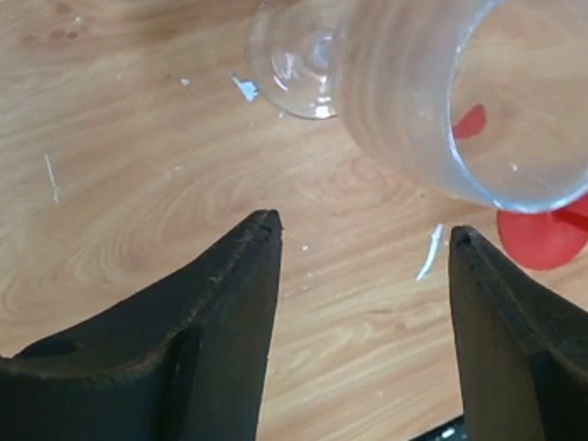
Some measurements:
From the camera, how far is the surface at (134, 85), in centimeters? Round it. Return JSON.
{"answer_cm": 29}
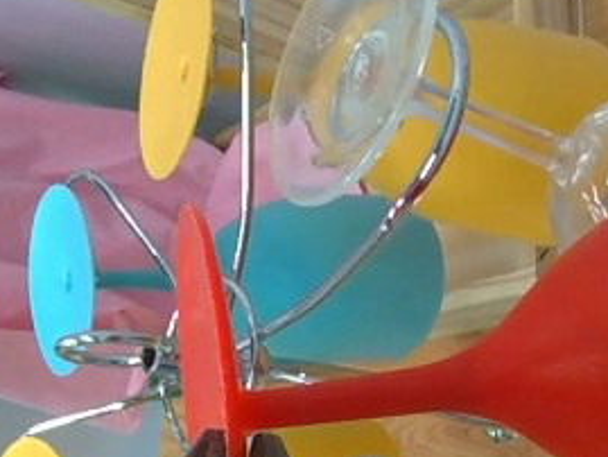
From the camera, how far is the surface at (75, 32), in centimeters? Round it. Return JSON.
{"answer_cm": 83}
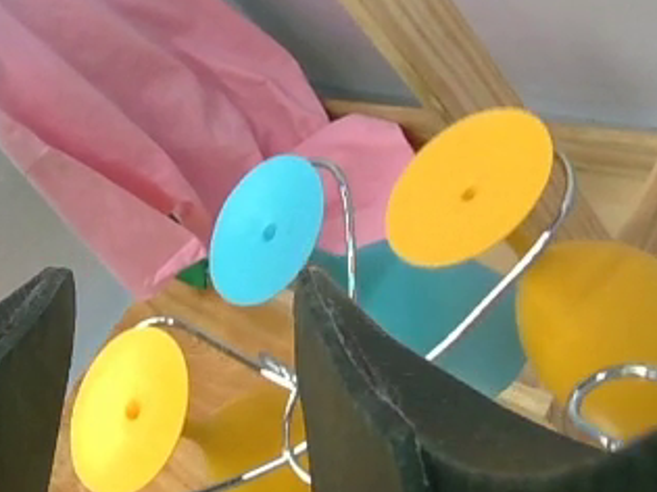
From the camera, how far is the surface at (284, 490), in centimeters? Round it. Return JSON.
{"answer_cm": 42}
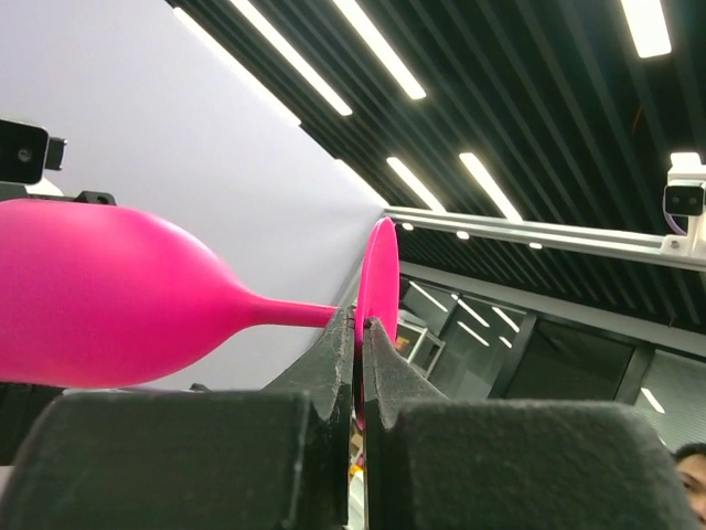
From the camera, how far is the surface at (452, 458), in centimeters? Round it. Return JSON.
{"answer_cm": 3}
